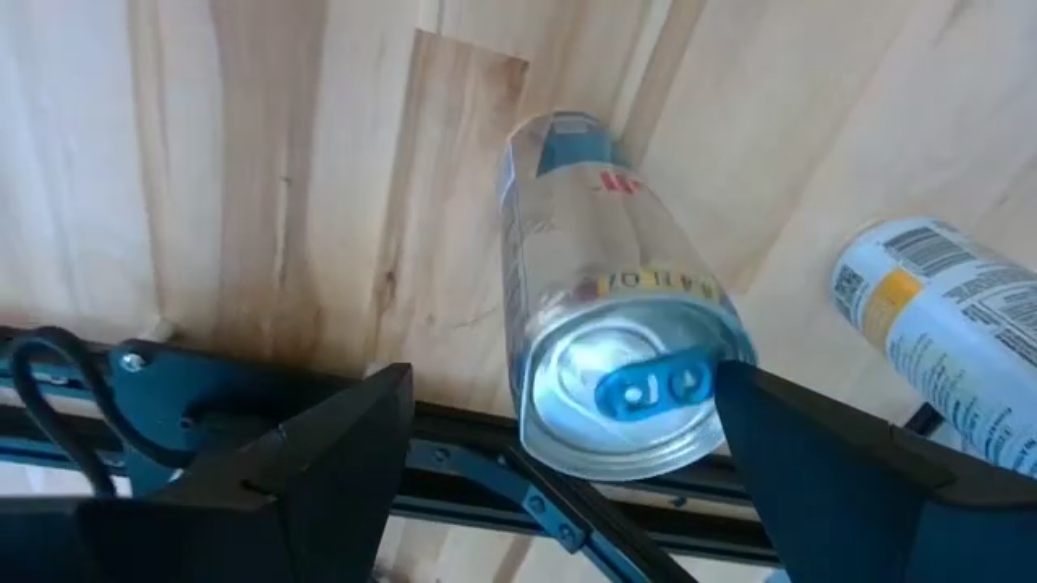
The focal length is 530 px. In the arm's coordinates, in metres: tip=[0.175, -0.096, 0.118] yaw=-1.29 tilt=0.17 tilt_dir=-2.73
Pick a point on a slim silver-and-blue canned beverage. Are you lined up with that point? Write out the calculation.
Slim silver-and-blue canned beverage: at (608, 308)
Going straight down, the gripper lands at: (570, 387)
Error right in the image ≈ 0.007 m
Error up in the image ≈ 0.019 m
Image right, in the arm's axes = (cos(yaw), sin(yaw)) = (cos(-1.29), sin(-1.29)) = (0.277, -0.961)
Image up, in the arm's axes = (-sin(yaw), cos(yaw)) = (0.961, 0.277)
Move = error right × image right + error up × image up = 0.007 × (0.277, -0.961) + 0.019 × (0.961, 0.277) = (0.020, -0.001) m
New position = tip + move = (0.175, -0.096) + (0.020, -0.001) = (0.195, -0.097) m
Distance to move = √(0.020² + (-0.001)²) = 0.02002 m
Lined up (within 0.02 m)? 0.02002 ≥ 0.02, so no
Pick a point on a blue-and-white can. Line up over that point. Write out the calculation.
Blue-and-white can: at (940, 324)
Going straight down, the gripper lands at: (570, 387)
Error right in the image ≈ 0.144 m
Error up in the image ≈ -0.034 m, ignoring height (the point only appears above the landing spot because of the viewpoint)
Image right, in the arm's axes = (cos(yaw), sin(yaw)) = (cos(-1.29), sin(-1.29)) = (0.277, -0.961)
Image up, in the arm's axes = (-sin(yaw), cos(yaw)) = (0.961, 0.277)
Move = error right × image right + error up × image up = 0.144 × (0.277, -0.961) + (-0.034) × (0.961, 0.277) = (0.007, -0.148) m
New position = tip + move = (0.175, -0.096) + (0.007, -0.148) = (0.182, -0.244) m
Distance to move = √(0.007² + (-0.148)²) = 0.148 m
Lined up before moving (within 0.02 m)? 0.148 ≥ 0.02, so no
